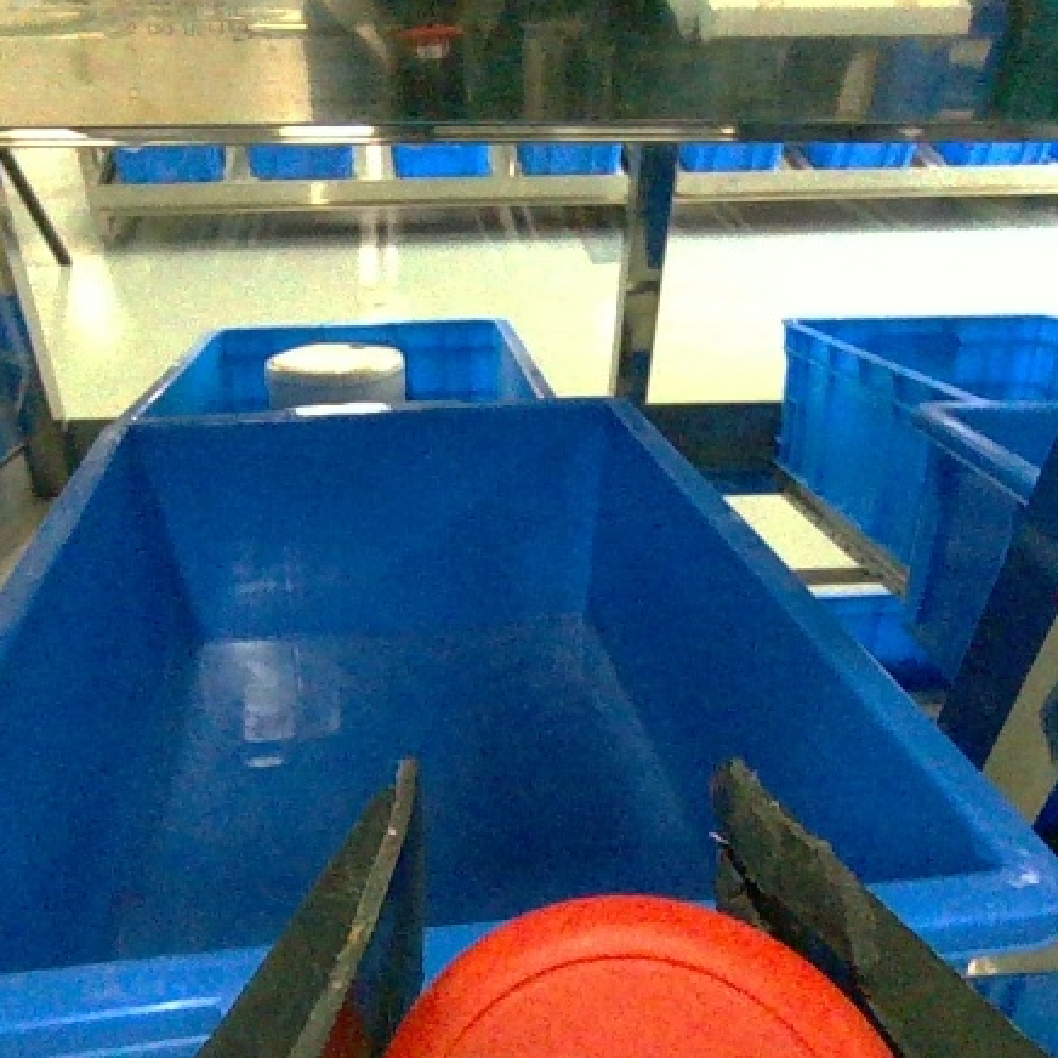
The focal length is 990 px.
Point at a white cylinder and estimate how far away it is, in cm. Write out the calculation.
Position in the image: (336, 379)
Edge pixels: (265, 374), (404, 374)
Size in pixels = 404 − 265 = 139 px
True size ≈ 13.8 cm
Distance = focal length × true size / size in pixels = 990 × 13.8 / 139 = 98.3 cm
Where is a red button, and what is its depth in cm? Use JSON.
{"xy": [649, 1047], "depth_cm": 6.5}
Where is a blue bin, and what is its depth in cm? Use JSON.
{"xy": [408, 729], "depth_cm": 64.7}
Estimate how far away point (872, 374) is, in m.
0.897
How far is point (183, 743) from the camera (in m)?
0.631
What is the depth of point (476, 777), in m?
0.606
